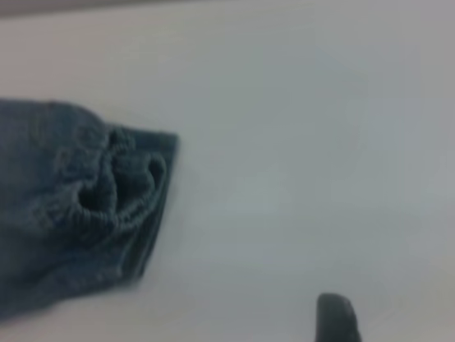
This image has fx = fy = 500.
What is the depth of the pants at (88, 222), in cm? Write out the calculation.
Physical size ≈ 18.2 cm
Opposite edges: (88, 111), (88, 293)
Apparent size = 293 - 111 = 182 px
Distance from the camera = focal length × physical size / apparent size = 500 × 18.2 / 182 = 50.0 cm
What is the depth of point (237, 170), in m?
0.537
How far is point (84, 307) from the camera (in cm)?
46.1
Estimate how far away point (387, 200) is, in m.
0.501
